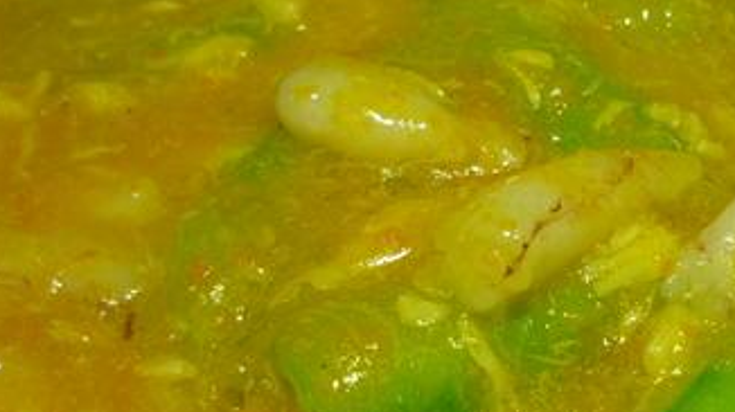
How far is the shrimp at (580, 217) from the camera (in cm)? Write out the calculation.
Endpoints: (451, 298), (685, 155)
True size: about 5.1 cm
Size in the image = sqrt((685 - 451)^2 + (298 - 155)^2) = 274 px
Focal length: about 1040 px
Distance from the camera = focal length * true size / size in the image = 1040 * 5.1 / 274 = 19.4 cm
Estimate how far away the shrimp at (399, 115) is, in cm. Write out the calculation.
Endpoints: (274, 99), (522, 140)
True size: about 5.2 cm
Size in the image = sqrt((522 - 274)^2 + (140 - 99)^2) = 251 px
Distance from the camera = focal length * true size / size in the image = 1040 * 5.2 / 251 = 21.5 cm
